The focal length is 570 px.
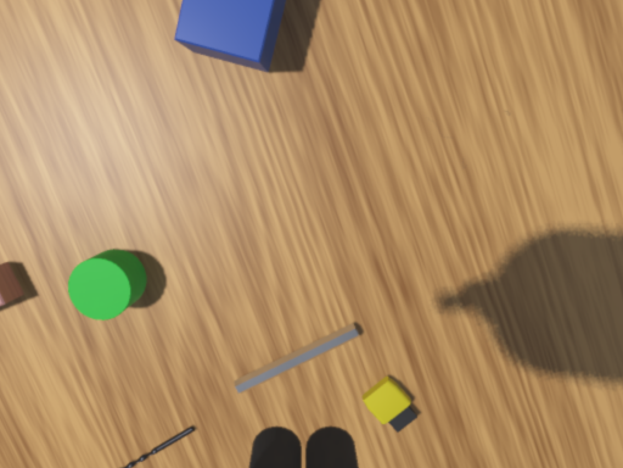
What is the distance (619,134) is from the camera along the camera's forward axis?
310 mm

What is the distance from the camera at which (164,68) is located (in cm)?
31.2

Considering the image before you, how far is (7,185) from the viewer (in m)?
0.325

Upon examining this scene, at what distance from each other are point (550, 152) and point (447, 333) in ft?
0.377

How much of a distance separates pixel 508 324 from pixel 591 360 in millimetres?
53

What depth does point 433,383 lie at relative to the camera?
33.6 centimetres

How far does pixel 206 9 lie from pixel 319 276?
0.152 meters

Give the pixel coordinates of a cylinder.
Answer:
(106, 284)

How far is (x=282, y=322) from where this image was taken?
1.092 feet

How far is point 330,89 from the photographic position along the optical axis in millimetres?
311

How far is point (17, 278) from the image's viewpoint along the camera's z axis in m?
0.334

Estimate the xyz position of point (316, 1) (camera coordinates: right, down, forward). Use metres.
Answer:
(0.003, -0.122, 0.304)

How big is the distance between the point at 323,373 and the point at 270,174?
0.121 metres

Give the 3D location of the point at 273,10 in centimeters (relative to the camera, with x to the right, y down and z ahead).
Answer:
(-1.8, -10.4, 27.0)

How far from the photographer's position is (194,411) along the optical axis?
34.4 centimetres

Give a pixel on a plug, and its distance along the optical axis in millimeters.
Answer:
(389, 404), 329 millimeters
